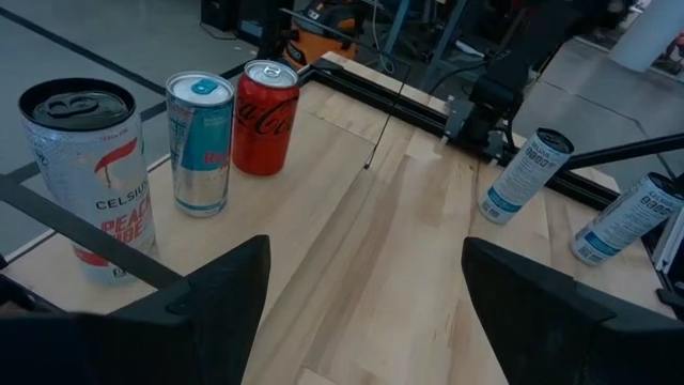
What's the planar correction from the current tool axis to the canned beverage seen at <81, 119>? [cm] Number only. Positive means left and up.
+15.5, +3.1

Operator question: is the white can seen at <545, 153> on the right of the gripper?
Yes

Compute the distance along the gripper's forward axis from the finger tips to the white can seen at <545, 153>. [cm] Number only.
36.1

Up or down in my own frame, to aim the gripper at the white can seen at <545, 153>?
down

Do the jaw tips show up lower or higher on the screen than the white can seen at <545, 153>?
Lower

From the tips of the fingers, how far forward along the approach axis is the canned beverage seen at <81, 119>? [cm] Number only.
9.5

